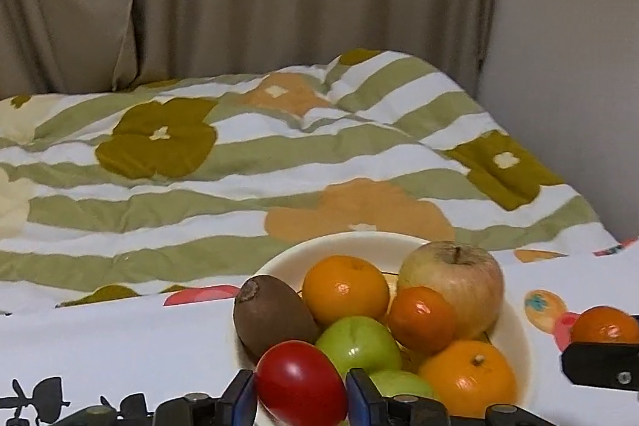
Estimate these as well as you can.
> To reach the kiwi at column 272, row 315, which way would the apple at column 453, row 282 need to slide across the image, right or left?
left
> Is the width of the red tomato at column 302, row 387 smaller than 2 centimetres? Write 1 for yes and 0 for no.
0
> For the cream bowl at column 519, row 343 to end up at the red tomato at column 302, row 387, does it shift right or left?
left
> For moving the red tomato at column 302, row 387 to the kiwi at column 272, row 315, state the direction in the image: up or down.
up
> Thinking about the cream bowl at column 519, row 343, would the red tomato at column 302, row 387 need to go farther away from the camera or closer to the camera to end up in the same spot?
farther
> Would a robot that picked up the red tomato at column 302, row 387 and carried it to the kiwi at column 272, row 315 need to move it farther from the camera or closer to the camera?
farther
